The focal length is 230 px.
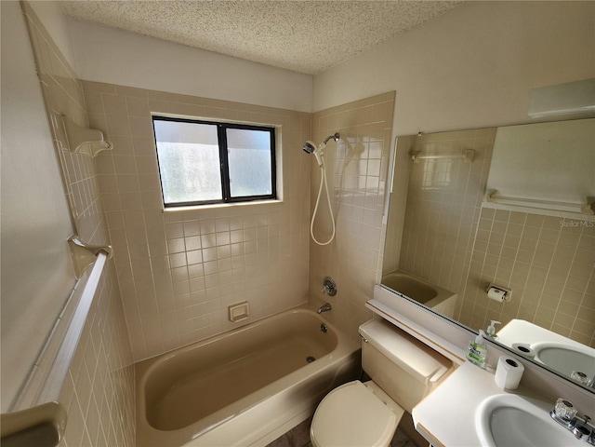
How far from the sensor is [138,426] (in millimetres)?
1290

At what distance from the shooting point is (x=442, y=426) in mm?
855

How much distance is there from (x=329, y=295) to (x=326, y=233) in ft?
1.85

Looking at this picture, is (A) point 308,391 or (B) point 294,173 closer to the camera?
(A) point 308,391

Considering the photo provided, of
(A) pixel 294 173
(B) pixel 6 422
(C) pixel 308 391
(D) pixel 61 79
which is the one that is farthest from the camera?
(A) pixel 294 173

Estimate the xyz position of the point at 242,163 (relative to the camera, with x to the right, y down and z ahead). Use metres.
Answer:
(-0.46, -0.50, 1.93)

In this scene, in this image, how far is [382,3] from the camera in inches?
41.6

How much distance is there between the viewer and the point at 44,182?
1.92ft

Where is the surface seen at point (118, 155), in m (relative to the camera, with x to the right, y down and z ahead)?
(-1.08, -0.41, 1.41)

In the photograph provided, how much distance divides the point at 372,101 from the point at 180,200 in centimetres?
150

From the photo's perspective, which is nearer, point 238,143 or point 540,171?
point 540,171

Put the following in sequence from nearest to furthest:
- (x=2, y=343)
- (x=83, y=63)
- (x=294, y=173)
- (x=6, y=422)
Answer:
(x=6, y=422), (x=2, y=343), (x=83, y=63), (x=294, y=173)

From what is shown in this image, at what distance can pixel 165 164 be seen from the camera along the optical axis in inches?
64.9

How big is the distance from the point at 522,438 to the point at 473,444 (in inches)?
10.2

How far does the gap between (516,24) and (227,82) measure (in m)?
1.54

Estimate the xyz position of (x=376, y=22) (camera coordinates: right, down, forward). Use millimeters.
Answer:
(406, -1035, 1204)

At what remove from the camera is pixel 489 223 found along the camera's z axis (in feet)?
3.74

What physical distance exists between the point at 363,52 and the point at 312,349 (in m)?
2.38

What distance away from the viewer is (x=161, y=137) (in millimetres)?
1604

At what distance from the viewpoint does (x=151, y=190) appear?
5.01 feet

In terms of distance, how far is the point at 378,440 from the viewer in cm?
119

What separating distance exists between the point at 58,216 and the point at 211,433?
52.0 inches

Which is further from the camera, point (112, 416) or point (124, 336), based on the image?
point (124, 336)
